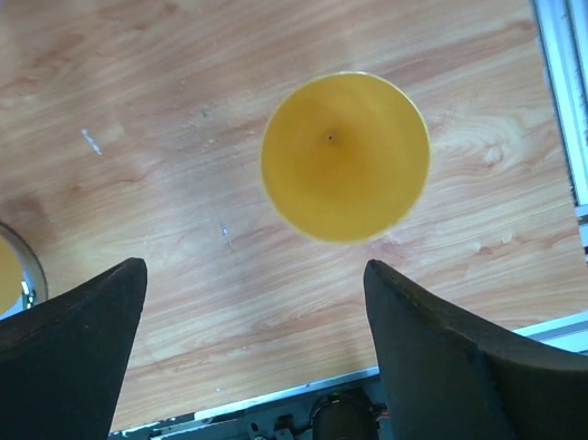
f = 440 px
If I'm looking through this camera, how far away is the point at (71, 158)? -> I'd say 38.5 centimetres.
Any idea how far the point at (430, 304) is from the point at (173, 373)? -> They're about 39.8 centimetres apart.
Next: depth of the point at (173, 373) minus depth of the point at (507, 150). -> The point at (173, 373) sits 7.8 centimetres further back.
What distance is the point at (26, 279) from the camera at? -> That's 41.0 centimetres.
the camera and the point at (0, 343) more than 10 centimetres apart? (Y/N) -> N
